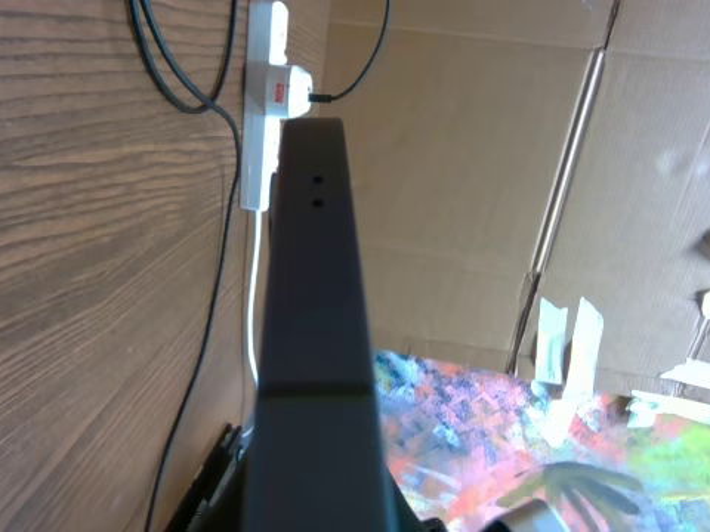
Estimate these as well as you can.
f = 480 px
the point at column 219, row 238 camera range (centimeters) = 46.9
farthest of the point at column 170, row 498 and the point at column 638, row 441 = point at column 638, row 441
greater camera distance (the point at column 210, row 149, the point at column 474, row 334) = point at column 474, row 334
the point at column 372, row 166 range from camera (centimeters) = 88.7
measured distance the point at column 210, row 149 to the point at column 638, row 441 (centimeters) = 101.9
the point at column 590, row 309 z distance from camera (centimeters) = 92.5
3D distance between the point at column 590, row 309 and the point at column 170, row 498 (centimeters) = 79.0
